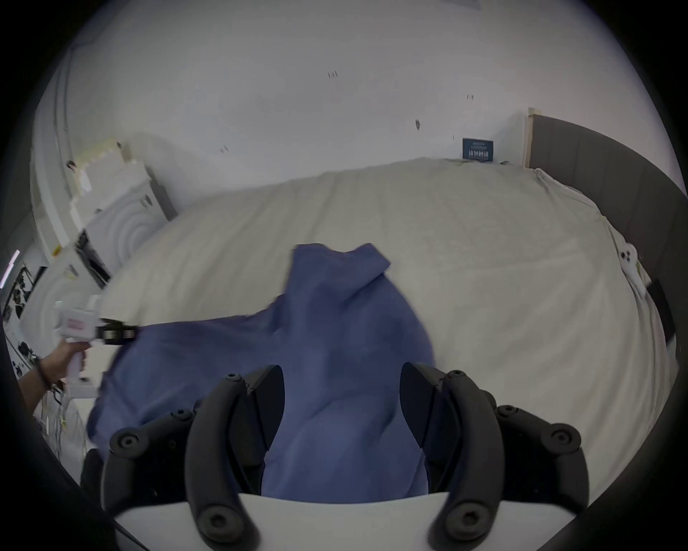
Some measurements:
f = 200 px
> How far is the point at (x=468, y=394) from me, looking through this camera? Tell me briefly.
About 6.1 centimeters from the camera.
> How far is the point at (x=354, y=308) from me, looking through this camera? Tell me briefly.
About 25.3 centimeters from the camera.
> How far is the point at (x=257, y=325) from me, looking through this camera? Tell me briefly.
About 25.3 centimeters from the camera.
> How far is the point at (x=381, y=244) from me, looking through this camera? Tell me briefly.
About 34.9 centimeters from the camera.
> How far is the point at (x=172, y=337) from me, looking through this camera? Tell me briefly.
About 25.6 centimeters from the camera.
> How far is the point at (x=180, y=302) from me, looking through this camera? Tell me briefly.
About 32.6 centimeters from the camera.
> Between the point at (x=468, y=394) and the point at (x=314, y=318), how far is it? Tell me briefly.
roughly 20.8 centimeters
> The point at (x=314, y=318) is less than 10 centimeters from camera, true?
No.
